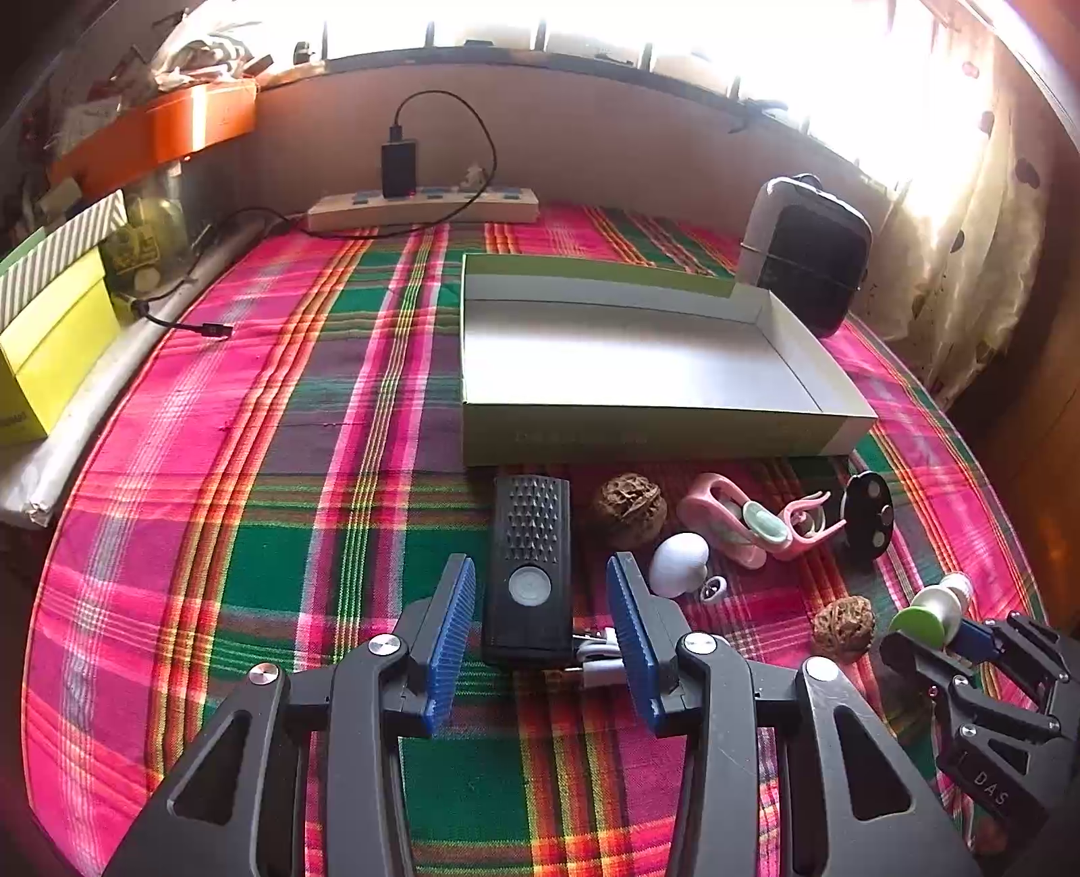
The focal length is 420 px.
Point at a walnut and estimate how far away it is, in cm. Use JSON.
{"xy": [628, 504], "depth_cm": 14.5}
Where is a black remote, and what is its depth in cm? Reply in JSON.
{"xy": [526, 595], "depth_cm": 12.0}
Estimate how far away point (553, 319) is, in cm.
25.8
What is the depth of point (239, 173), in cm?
33.7
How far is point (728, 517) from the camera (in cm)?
14.9
